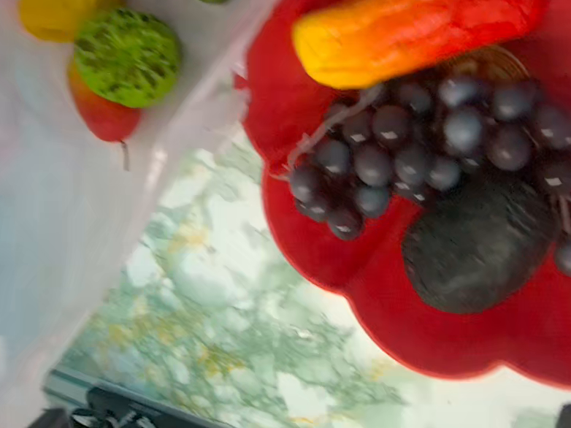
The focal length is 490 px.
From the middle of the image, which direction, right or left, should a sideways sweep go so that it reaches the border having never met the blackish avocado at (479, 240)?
left

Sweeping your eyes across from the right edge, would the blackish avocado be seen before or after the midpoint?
before

